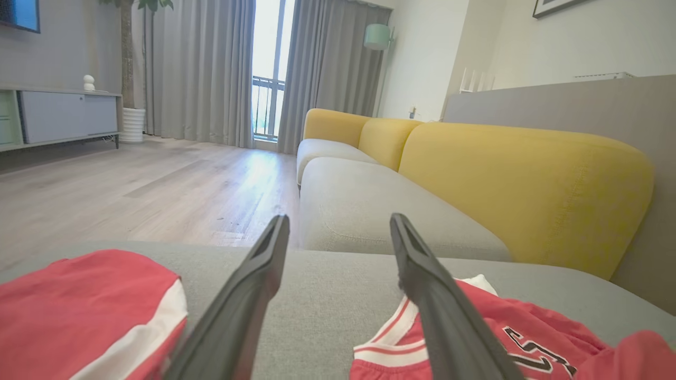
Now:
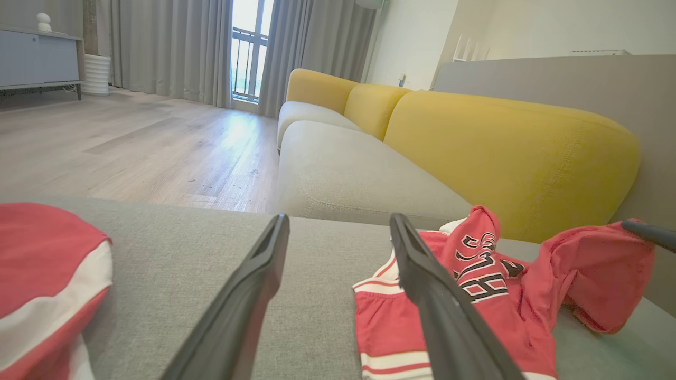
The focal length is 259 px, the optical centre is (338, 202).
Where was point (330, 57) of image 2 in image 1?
[343, 96]
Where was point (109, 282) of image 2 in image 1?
[186, 312]
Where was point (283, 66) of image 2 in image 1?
[299, 107]
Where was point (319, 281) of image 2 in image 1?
[350, 308]
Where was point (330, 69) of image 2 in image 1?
[343, 107]
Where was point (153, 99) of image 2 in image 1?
[182, 144]
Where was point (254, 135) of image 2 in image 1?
[275, 172]
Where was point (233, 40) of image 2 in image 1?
[253, 87]
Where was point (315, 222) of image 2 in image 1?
[341, 256]
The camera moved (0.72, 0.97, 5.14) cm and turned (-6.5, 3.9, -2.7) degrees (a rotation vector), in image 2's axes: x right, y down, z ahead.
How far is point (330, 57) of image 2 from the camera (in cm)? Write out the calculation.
In image 1: (343, 96)
Lens distortion: small
Without the rotation = (343, 96) rotated by (6.5, -3.9, 2.7) degrees = (331, 60)
Shift in y = 60 − 57 = 3 px, too small to triangulate
Depth ≈ 329.1 cm
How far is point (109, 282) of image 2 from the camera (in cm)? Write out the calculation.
In image 1: (186, 312)
Lens distortion: too large to triangulate
Depth ≈ 17.9 cm
